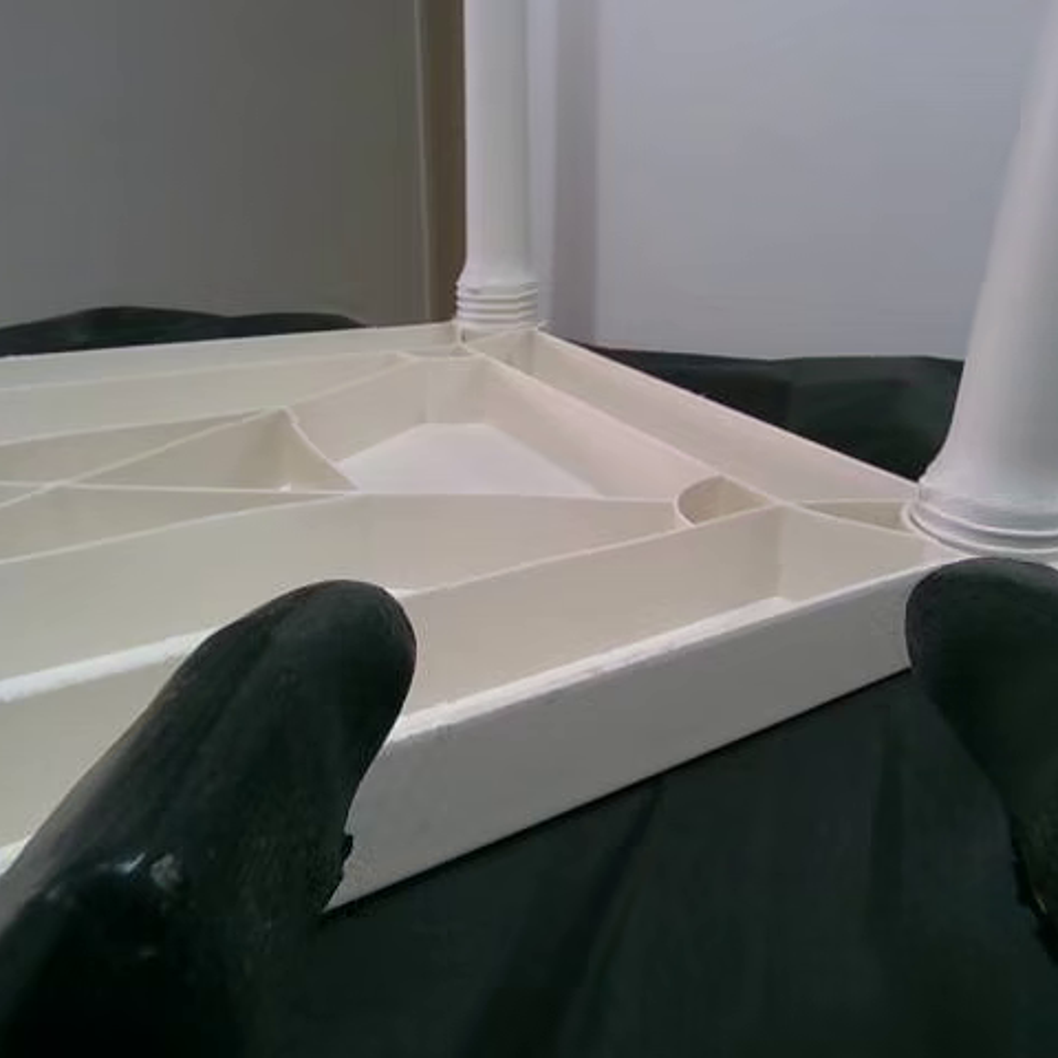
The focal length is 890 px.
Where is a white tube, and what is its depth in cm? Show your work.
Pixel: (497, 292)
Edge pixels: (466, 165), (527, 165)
Apparent size = 527 - 466 = 61 px
True size ≈ 3.4 cm
Distance from the camera = focal length × true size / apparent size = 890 × 3.4 / 61 = 49.6 cm
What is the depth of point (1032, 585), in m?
0.086
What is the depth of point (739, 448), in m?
0.341
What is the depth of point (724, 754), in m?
0.230
